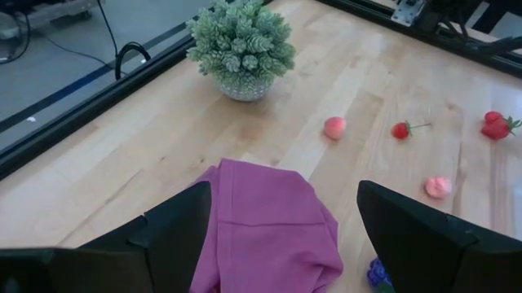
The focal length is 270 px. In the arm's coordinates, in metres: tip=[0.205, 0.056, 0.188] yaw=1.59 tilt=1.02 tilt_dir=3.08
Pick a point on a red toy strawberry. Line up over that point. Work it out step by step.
Red toy strawberry: at (401, 129)
Spot straight below the gripper: (249, 283)
Gap right in the picture ≈ 0.236 m
Gap up in the picture ≈ 0.231 m
Picture right, in the arm's axes = (cos(yaw), sin(yaw)) = (cos(1.59), sin(1.59)) = (-0.019, 1.000)
Picture up, in the arm's axes = (-sin(yaw), cos(yaw)) = (-1.000, -0.019)
Move = gap right · picture right + gap up · picture up = 0.236 · (-0.019, 1.000) + 0.231 · (-1.000, -0.019) = (-0.235, 0.232) m
Target = tip + move = (0.205, 0.056) + (-0.235, 0.232) = (-0.030, 0.288) m
Distance to move = √((-0.235)² + 0.232²) = 0.330 m
Lined up to begin with (within 0.02 m)? 0.330 ≥ 0.02, so no
